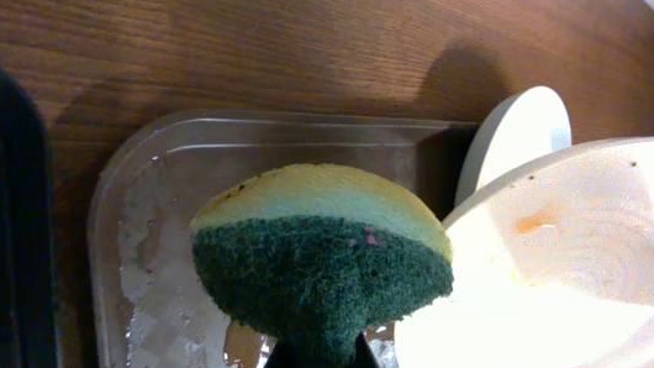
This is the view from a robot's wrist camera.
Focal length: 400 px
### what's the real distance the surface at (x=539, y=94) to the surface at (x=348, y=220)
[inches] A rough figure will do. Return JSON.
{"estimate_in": 13}

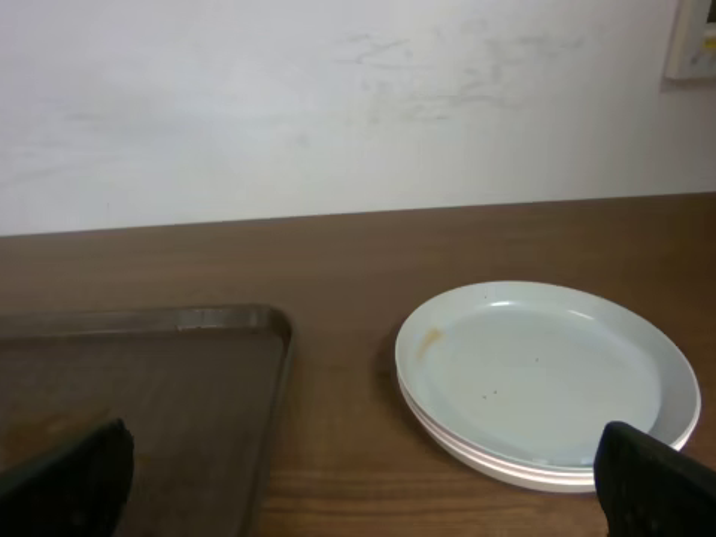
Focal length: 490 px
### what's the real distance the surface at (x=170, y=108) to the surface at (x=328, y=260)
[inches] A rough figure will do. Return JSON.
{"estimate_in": 10}

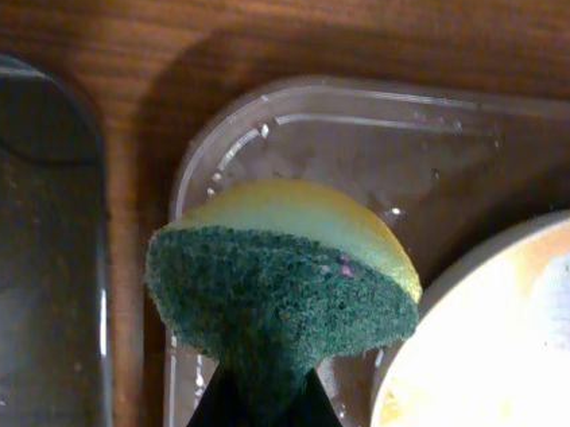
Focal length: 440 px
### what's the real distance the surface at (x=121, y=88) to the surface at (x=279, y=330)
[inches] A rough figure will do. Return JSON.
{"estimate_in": 4}

